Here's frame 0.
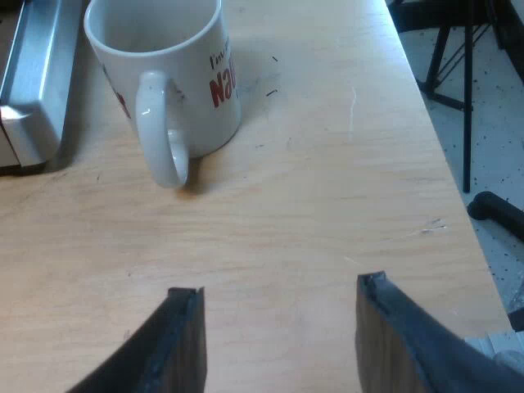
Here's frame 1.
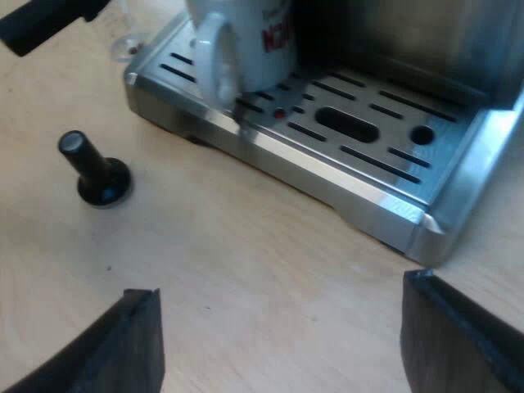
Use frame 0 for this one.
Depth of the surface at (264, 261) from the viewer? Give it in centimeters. Around 31.1 centimetres.
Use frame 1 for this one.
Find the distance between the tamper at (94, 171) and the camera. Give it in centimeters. Depth: 43.5 centimetres.
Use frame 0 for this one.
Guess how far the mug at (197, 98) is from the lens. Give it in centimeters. Depth: 31.1 centimetres.
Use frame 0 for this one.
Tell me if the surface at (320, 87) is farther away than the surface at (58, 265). yes
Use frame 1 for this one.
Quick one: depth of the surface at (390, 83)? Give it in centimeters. Around 42.0 centimetres.
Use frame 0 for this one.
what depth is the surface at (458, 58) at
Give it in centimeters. I'd say 140.5 centimetres.
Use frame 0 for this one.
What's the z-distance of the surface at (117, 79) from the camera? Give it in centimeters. I'd estimate 29.8 centimetres.
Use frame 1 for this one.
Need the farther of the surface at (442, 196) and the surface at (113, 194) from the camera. Probably the surface at (113, 194).
